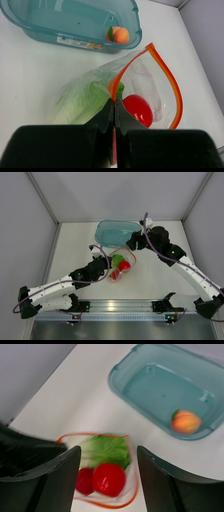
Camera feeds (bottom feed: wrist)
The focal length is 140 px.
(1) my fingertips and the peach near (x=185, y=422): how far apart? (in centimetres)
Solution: approx 30.1 cm
